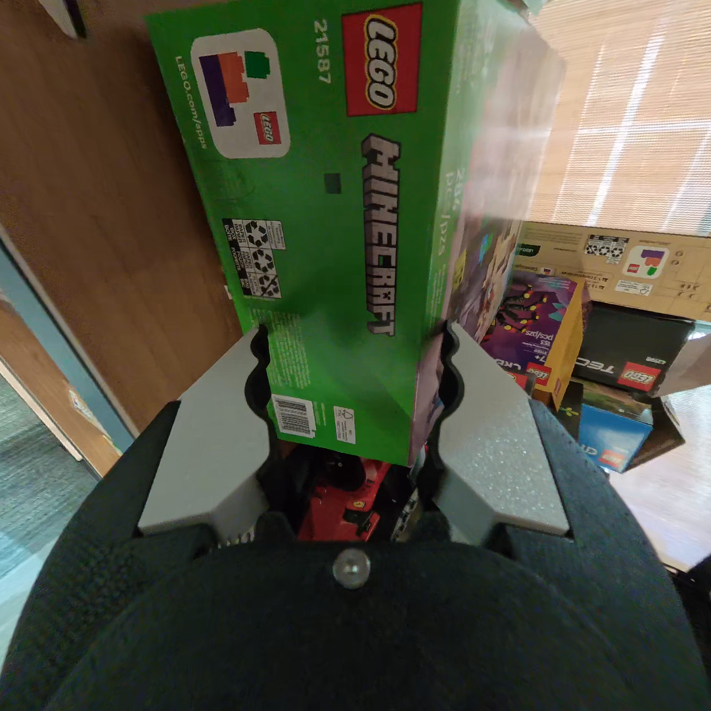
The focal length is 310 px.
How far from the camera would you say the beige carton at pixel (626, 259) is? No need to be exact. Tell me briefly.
I'd say 32 centimetres.
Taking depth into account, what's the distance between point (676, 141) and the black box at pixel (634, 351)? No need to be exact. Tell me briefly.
Just about 31 centimetres.
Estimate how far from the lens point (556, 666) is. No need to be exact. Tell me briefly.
It's about 4 centimetres away.
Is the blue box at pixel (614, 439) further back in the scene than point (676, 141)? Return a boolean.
false
